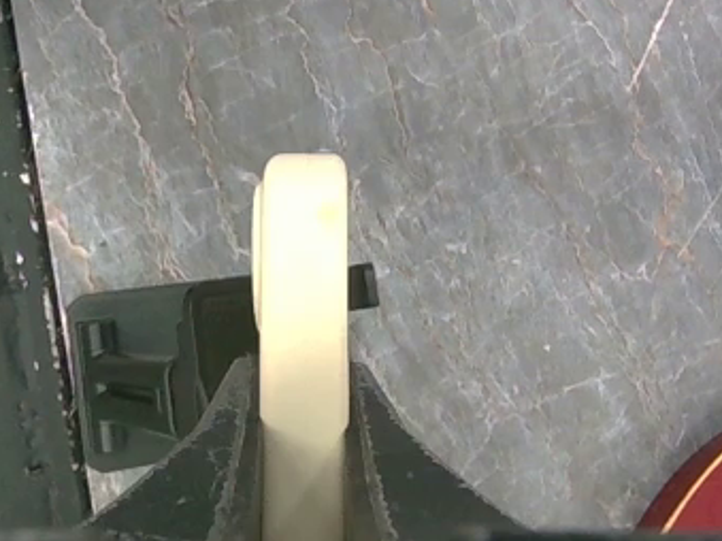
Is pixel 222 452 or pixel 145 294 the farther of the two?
pixel 145 294

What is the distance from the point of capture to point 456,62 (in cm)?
39.4

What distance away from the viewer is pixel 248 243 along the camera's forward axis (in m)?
0.353

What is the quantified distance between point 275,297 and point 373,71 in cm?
28.3

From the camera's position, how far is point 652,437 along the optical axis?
0.428 m

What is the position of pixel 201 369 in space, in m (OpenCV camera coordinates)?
(-0.042, 0.026, 0.217)

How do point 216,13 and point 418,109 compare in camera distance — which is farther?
point 418,109

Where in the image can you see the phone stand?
(141,369)

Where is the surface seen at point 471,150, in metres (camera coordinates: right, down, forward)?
(0.052, -0.057, 0.395)

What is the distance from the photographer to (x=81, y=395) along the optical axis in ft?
1.021

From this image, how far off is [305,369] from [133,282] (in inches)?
9.44

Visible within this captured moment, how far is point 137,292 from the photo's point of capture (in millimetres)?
321

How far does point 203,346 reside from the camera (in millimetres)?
218

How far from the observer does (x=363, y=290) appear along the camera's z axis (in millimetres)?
296

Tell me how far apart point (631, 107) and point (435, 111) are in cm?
11.2

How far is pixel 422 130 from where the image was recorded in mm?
386

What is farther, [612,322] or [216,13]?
[612,322]

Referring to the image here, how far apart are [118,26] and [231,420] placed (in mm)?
268
